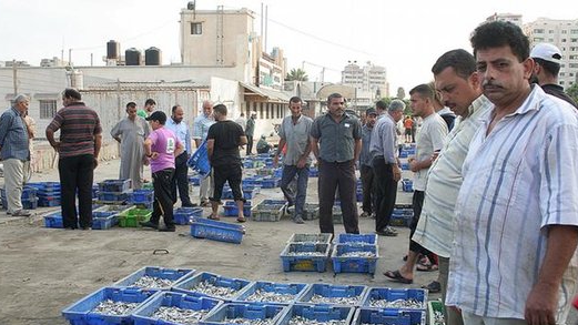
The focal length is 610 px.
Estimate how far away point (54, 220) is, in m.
9.52
